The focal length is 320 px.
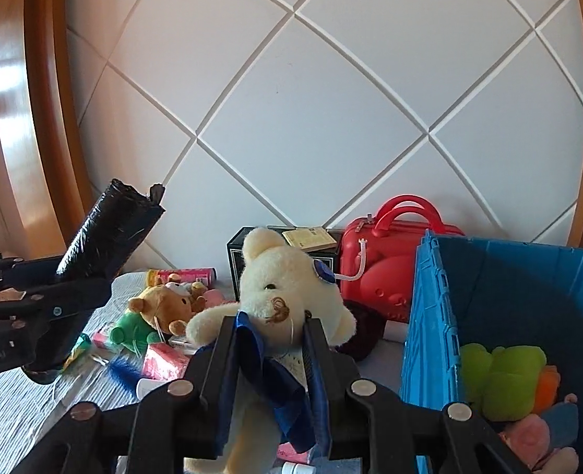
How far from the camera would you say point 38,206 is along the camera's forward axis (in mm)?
907

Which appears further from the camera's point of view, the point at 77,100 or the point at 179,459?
the point at 77,100

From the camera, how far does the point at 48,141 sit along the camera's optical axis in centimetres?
81.8

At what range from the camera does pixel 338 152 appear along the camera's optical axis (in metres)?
0.756

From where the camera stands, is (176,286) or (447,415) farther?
(176,286)

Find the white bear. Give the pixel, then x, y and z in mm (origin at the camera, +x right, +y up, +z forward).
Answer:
[285, 289], at (-2, -21, 125)

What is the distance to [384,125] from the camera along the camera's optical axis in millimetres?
701

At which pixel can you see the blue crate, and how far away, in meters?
[441, 310], 0.338 meters

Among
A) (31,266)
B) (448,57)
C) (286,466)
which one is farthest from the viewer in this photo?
(448,57)

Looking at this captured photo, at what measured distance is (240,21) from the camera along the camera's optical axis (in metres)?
0.660

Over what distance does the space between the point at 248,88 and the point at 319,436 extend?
796 millimetres

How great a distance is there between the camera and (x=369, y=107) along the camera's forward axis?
2.270ft

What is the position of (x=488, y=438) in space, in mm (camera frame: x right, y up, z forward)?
(48, -47, 54)

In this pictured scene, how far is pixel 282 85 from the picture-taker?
717 mm

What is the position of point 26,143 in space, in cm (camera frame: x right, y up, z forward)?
(-90.4, 33.4, 79.5)

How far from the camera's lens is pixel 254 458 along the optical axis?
0.098 m

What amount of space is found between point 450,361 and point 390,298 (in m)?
0.416

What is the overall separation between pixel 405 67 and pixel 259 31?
35.5cm

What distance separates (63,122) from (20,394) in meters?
0.812
